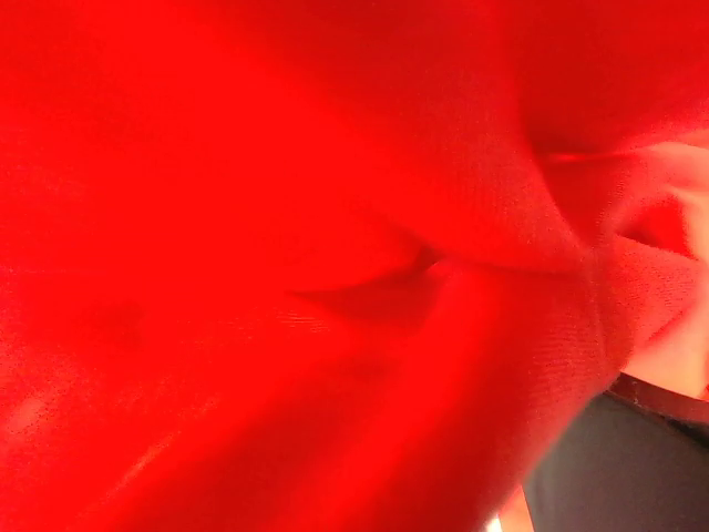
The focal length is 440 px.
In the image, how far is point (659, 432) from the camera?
0.203 ft

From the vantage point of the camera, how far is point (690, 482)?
0.057 metres
